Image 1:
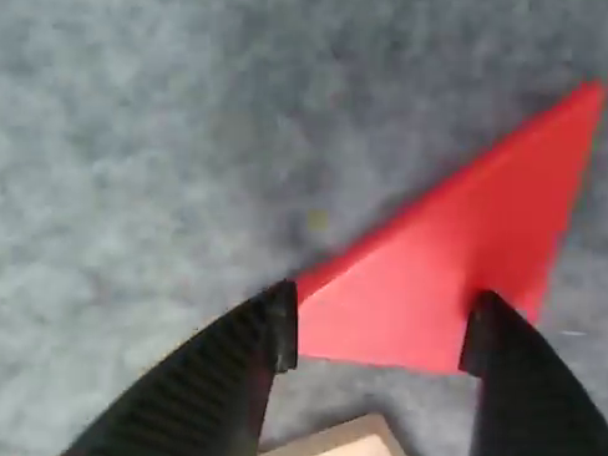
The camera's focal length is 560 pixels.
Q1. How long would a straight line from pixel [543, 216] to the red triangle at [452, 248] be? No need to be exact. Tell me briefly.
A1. ~20 mm

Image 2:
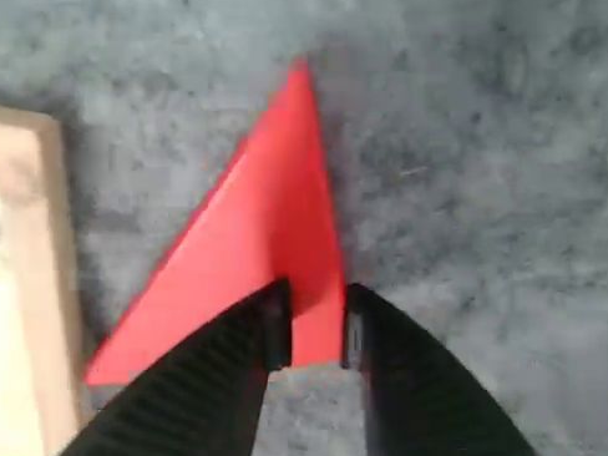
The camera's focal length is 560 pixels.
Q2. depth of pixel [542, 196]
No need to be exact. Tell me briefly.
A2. 106 mm or so.

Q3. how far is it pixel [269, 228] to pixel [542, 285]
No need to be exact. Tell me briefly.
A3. Just about 59 mm.

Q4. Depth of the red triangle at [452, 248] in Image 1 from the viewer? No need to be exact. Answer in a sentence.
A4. The red triangle at [452, 248] in Image 1 sits about 119 mm away.

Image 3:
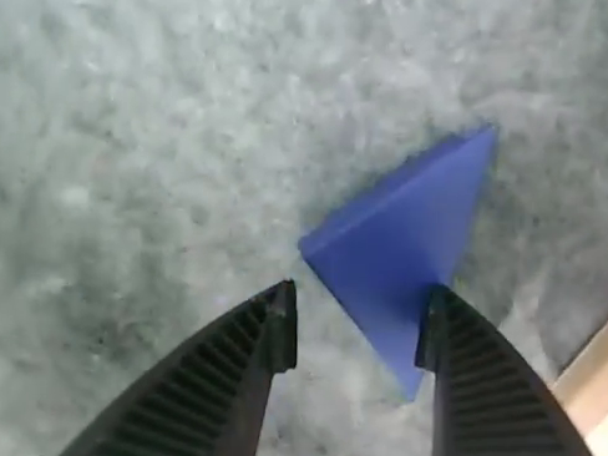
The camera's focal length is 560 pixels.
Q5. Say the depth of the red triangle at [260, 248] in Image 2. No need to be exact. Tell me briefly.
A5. Roughly 117 mm from the viewpoint.

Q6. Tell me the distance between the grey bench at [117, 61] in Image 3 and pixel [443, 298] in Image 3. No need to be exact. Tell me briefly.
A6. About 84 mm apart.

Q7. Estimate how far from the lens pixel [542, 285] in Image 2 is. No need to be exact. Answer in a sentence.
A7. That's 117 mm.

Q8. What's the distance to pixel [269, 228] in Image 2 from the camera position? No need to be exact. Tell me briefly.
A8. 115 mm or so.

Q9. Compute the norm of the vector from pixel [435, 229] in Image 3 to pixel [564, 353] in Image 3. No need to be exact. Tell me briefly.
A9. Somewhere around 46 mm.

